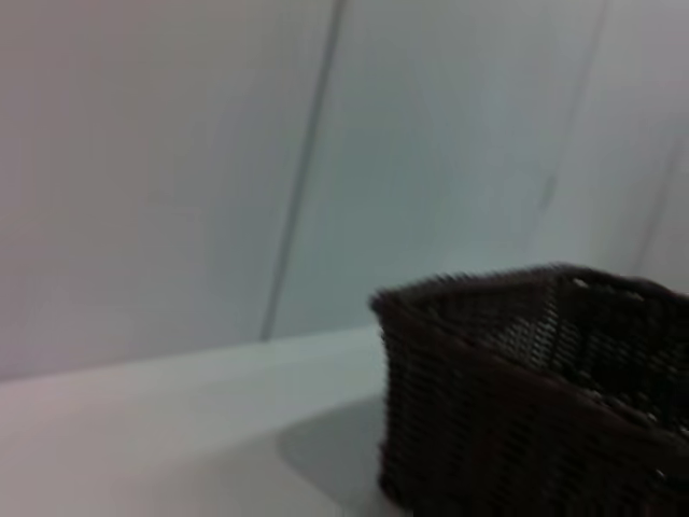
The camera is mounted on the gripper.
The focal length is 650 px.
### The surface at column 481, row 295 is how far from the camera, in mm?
492mm.

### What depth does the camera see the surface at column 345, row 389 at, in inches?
20.6in.

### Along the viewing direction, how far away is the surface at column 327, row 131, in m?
0.500m.

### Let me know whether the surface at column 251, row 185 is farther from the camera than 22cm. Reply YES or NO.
YES.

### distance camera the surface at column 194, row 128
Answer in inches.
16.7in.

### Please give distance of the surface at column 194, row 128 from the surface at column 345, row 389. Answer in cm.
23.4cm.

